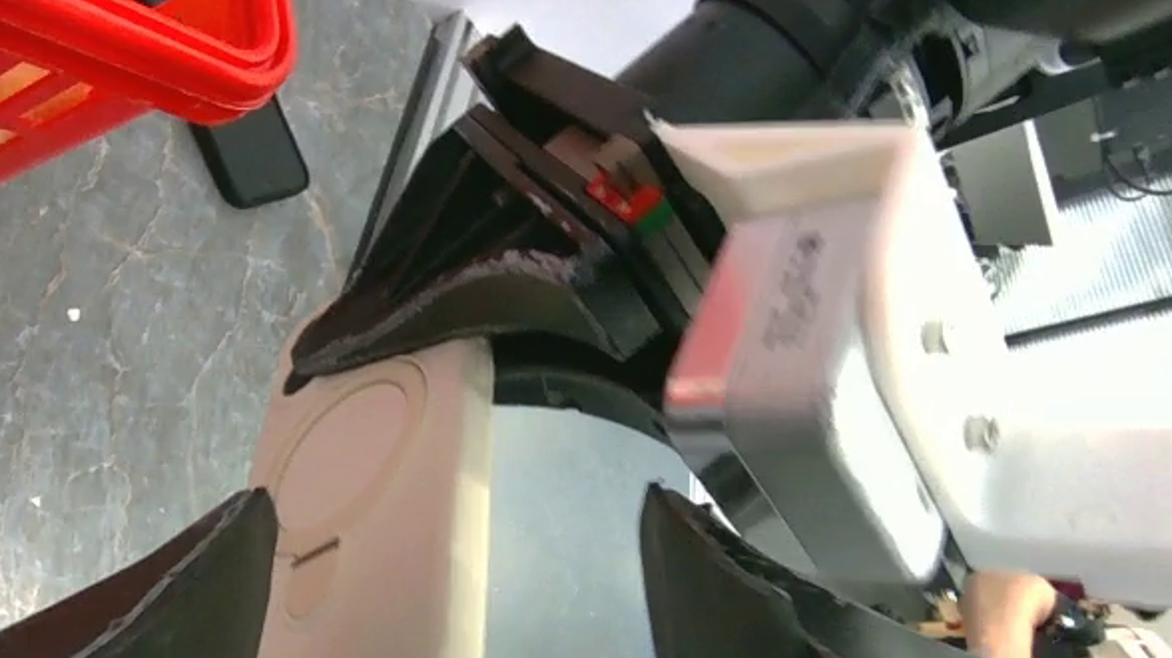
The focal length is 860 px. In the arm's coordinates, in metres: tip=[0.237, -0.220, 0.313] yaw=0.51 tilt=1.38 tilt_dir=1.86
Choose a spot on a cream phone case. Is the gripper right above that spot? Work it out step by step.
Cream phone case: pixel (369, 467)
Where the gripper would land: (458, 506)
Error right in the picture ≈ 0.016 m (measured parallel to the ground, though from here the point appears left of the landing spot)
Error up in the picture ≈ 0.020 m
Picture right, in the arm's axes = (cos(yaw), sin(yaw)) = (cos(0.51), sin(0.51)) = (0.873, 0.488)
Picture up, in the arm's axes = (-sin(yaw), cos(yaw)) = (-0.488, 0.873)
Move = error right × picture right + error up × picture up = 0.016 × (0.873, 0.488) + 0.020 × (-0.488, 0.873) = (0.004, 0.025) m
New position = tip + move = (0.237, -0.220) + (0.004, 0.025) = (0.241, -0.195) m
Length of the move = √(0.004² + 0.025²) = 0.025 m
Lined up (within 0.02 m)? 0.025 ≥ 0.02, so no
